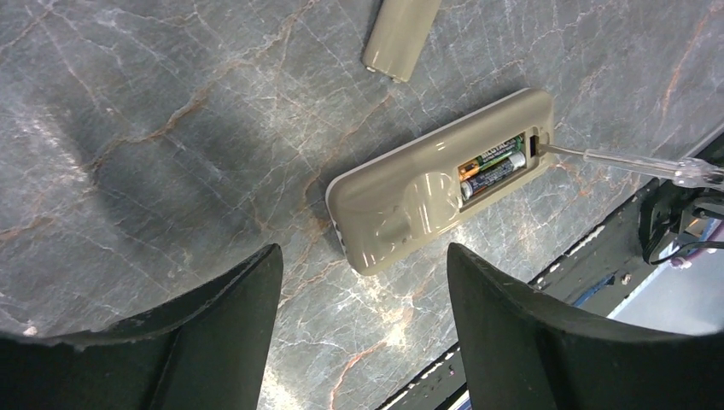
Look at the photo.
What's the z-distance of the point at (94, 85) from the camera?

About 4.4 inches from the camera.

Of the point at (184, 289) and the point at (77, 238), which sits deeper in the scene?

The point at (184, 289) is further.

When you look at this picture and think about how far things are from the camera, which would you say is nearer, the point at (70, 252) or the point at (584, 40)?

The point at (70, 252) is nearer.

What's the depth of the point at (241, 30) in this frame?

Approximately 5.0 inches.

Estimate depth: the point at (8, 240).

Somewhere near 4.5 inches.

